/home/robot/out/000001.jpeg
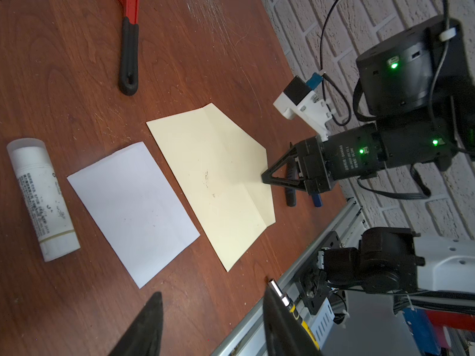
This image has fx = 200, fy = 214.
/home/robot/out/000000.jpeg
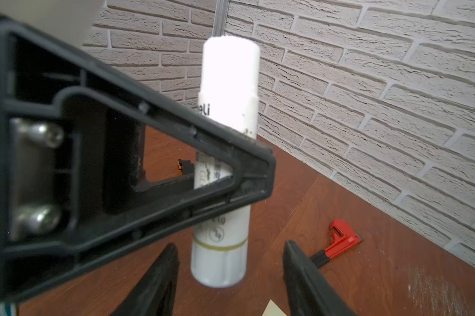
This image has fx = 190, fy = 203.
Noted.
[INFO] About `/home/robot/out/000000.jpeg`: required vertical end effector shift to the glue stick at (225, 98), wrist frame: Up: 7 centimetres.
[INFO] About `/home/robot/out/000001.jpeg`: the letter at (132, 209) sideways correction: Left: 9 centimetres.
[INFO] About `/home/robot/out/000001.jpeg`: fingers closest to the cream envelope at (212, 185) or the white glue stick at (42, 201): The white glue stick.
